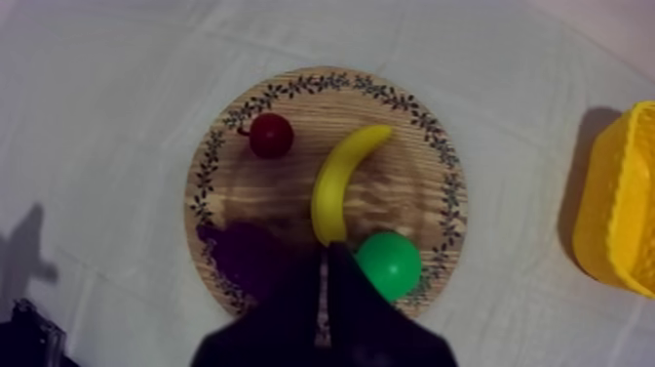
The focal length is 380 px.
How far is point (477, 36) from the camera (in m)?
0.430
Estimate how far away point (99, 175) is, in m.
0.404
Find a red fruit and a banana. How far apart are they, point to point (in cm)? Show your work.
Red fruit: at (271, 132), depth ~ 37.1 cm
Banana: at (365, 139), depth ~ 37.9 cm
Offset across the image ~ 9.3 cm
Depth offset = 37.9 - 37.1 = 0.8 cm
Distance = sqrt(offset across the image**2 + depth offset**2) = sqrt(9.3**2 + 0.8**2) = 9.3 cm
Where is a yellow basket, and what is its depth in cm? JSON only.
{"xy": [615, 224], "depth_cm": 29.5}
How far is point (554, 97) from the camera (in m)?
0.423
